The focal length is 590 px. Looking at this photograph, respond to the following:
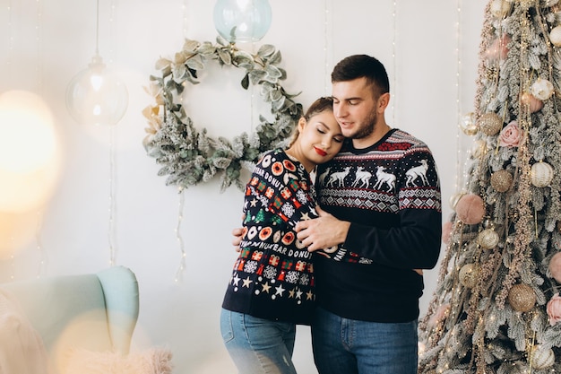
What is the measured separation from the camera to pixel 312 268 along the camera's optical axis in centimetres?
168

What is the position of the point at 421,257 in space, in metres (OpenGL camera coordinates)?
(0.38, -0.19, -1.57)

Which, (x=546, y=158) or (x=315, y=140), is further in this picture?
(x=546, y=158)

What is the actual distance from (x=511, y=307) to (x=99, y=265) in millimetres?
1898

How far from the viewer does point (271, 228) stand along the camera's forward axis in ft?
5.34

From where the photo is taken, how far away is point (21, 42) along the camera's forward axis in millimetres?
2879

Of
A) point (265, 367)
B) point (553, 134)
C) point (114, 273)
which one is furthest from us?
point (114, 273)

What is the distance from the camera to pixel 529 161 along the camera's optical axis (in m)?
2.14

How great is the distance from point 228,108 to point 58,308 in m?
1.19

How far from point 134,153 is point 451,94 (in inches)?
61.0

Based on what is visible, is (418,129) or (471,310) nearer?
(471,310)

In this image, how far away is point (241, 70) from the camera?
2848 millimetres

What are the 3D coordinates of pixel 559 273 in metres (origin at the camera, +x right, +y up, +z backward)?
(0.96, -0.30, -2.03)

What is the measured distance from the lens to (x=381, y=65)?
5.66ft

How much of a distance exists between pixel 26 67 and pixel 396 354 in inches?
88.9

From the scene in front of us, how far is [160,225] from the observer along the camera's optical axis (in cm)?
289

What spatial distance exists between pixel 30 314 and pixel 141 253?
2.43 ft

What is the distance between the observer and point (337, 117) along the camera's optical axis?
1.69m

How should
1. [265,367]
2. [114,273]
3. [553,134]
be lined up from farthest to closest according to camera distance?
[114,273] → [553,134] → [265,367]

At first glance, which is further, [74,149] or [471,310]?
[74,149]

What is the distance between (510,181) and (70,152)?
203cm

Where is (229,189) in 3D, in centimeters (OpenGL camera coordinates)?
(-25, -1, -286)

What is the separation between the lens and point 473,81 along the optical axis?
276 cm
